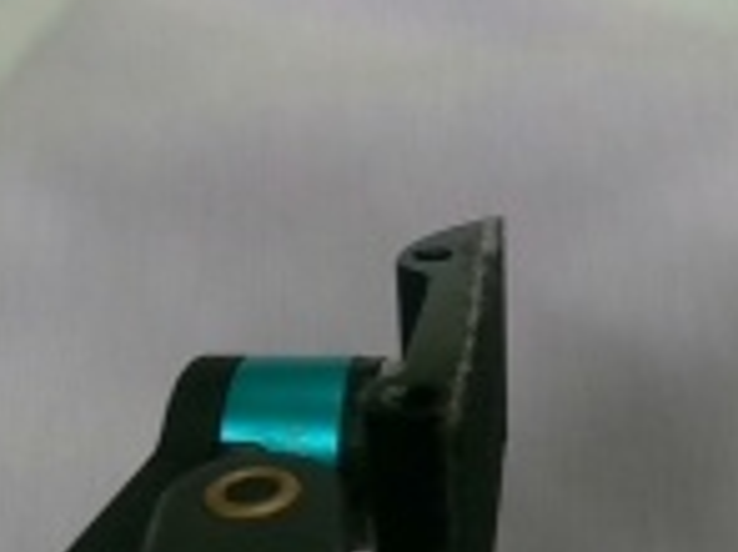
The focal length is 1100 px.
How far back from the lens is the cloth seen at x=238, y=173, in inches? 8.3 in
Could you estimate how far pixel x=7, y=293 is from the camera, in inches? 8.0 in
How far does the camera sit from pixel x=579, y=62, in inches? 8.3 in
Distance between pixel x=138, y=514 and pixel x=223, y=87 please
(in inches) 6.0 in
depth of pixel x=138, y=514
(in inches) 3.1 in
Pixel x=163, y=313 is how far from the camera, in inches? 7.7 in
